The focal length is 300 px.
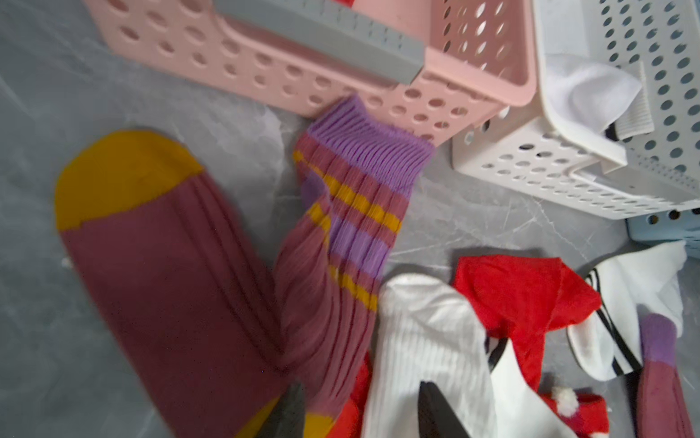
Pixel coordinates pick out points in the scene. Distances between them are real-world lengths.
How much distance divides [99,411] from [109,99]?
136 mm

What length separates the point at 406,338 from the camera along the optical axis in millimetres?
155

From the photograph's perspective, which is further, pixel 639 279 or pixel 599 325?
pixel 639 279

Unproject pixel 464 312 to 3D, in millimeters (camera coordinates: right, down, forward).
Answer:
(66, 51, 169)

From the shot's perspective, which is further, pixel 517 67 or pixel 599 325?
pixel 599 325

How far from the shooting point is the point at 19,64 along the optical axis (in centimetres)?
15.1

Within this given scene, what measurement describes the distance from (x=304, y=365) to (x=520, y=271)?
0.166 meters

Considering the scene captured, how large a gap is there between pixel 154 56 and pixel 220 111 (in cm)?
3.6

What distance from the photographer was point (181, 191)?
14.2 cm

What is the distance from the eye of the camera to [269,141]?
18.3cm

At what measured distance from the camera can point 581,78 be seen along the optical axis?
25.8 centimetres

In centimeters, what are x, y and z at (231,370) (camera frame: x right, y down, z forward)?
(-4.7, 5.7, 12.3)

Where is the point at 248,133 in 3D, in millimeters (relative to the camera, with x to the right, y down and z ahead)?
(-58, -46, 180)

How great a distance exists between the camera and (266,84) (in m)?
0.167

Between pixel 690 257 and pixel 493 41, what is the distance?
36.0 centimetres

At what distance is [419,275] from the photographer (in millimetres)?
181

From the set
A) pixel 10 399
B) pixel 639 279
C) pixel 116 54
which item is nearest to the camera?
pixel 10 399

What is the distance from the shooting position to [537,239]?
0.789ft

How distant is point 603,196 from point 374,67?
22.2 centimetres

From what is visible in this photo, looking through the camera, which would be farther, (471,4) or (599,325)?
(599,325)

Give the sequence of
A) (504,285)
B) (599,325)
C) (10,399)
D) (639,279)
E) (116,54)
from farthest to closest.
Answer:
(639,279) > (599,325) > (504,285) > (116,54) > (10,399)

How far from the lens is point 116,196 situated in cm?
13.7

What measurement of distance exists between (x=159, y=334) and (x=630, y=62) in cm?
44.5
